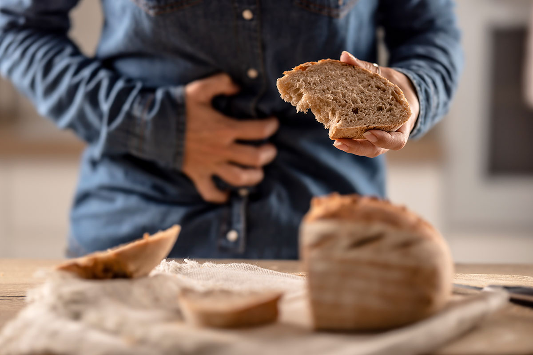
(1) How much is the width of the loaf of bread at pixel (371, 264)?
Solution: 116 millimeters
